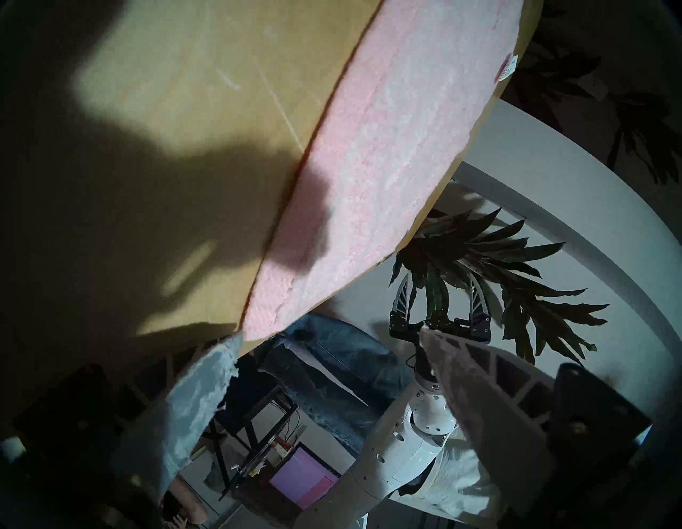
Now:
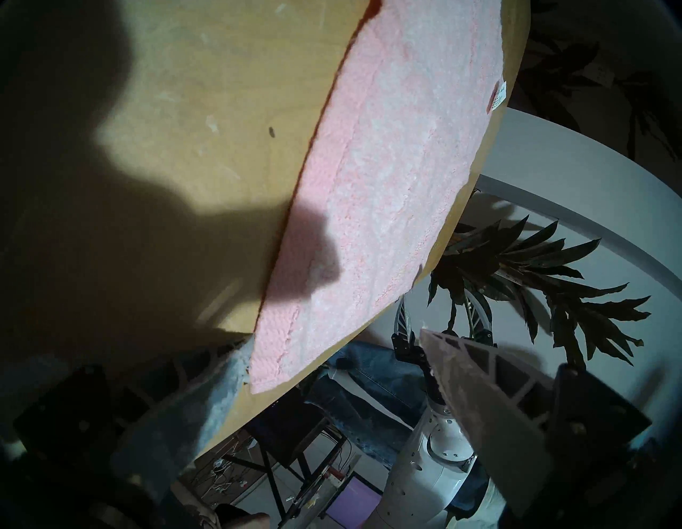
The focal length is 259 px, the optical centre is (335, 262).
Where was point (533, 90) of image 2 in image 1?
[525, 86]
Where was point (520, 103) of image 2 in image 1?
[508, 96]
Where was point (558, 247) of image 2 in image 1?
[521, 245]
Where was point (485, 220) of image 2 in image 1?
[455, 209]
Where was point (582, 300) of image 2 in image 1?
[537, 298]
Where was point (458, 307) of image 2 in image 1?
[419, 290]
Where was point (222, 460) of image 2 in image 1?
hidden
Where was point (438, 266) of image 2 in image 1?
[406, 247]
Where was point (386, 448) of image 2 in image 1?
[338, 420]
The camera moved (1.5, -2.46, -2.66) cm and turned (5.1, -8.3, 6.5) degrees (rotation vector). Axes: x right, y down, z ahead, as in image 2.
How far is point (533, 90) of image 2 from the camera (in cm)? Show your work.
In image 1: (525, 86)
Lens distortion: too large to triangulate
Depth: about 84.1 cm
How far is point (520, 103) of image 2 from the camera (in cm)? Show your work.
In image 1: (508, 96)
Lens distortion: too large to triangulate
Depth: about 87.6 cm
